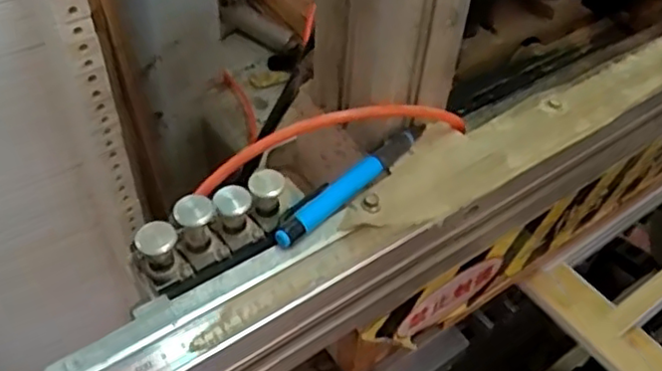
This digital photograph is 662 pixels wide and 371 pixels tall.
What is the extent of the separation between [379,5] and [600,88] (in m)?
0.20

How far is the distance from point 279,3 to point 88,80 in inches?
23.71

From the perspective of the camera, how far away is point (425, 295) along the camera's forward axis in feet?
1.43

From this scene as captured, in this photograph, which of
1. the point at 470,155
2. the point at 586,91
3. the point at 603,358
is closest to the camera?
the point at 470,155

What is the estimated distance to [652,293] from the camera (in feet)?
1.89

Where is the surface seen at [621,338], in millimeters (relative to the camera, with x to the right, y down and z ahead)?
(248, 131, 542)

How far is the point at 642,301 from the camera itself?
0.57 metres

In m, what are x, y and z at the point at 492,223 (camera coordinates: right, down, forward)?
(0.108, 0.025, 0.426)

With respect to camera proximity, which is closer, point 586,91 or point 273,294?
point 273,294

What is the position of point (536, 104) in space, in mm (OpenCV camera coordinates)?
(135, -53, 421)

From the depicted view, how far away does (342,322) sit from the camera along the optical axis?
1.237 feet

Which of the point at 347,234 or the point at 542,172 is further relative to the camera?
the point at 542,172

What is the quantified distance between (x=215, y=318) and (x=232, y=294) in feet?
0.04

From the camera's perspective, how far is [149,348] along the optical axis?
29.5 centimetres

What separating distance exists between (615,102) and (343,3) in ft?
0.68

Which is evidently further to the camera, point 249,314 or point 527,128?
point 527,128

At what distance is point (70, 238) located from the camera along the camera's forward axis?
69.2 cm

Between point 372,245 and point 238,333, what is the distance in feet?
0.28

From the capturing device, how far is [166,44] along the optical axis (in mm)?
883

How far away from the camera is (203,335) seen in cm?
30.5

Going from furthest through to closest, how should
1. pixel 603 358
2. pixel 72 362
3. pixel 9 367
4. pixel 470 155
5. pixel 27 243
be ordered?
pixel 9 367 → pixel 27 243 → pixel 603 358 → pixel 470 155 → pixel 72 362

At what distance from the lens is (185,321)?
0.30m

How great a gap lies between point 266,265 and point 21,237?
43.3cm
